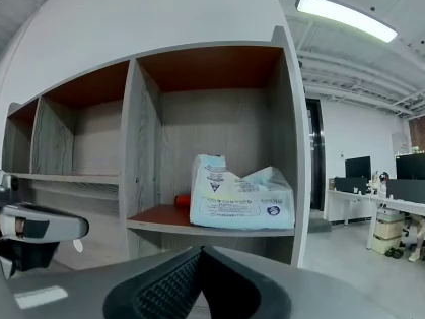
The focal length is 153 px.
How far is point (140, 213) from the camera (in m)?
0.247
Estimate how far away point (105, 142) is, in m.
0.360
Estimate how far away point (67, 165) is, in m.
0.358
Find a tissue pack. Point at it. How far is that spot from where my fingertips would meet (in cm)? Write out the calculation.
Where the fingertips would meet: pixel (196, 245), depth ≈ 10.7 cm
Tissue pack: pixel (239, 197), depth ≈ 19.1 cm
Ahead = object depth − fingertip depth = 19.1 − 10.7 = 8.4 cm
Right of the fingertips ≈ 4.9 cm
Down from the fingertips ≈ -2.2 cm
Distance = √(ahead² + right² + down²) = √(8.4² + 4.9² + (-2.2)²) = 10.0 cm
